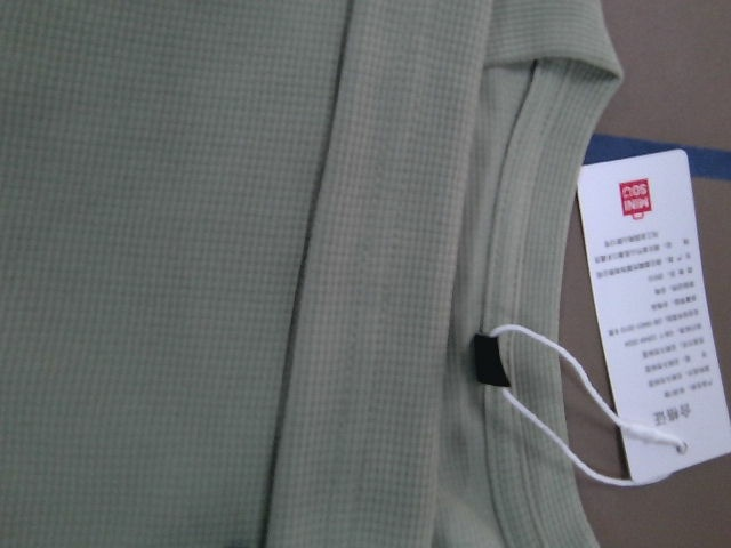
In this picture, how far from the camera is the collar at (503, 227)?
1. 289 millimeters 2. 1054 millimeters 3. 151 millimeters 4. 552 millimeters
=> 3. 151 millimeters
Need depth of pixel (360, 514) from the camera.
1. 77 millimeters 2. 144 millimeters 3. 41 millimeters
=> 2. 144 millimeters
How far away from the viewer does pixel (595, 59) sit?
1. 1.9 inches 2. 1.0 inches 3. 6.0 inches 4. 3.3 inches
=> 3. 6.0 inches
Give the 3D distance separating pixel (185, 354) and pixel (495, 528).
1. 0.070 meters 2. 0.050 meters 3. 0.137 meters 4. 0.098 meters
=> 4. 0.098 meters
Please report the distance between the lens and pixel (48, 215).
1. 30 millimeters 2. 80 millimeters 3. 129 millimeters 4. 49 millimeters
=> 3. 129 millimeters
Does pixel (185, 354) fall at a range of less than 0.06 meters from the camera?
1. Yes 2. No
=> 2. No
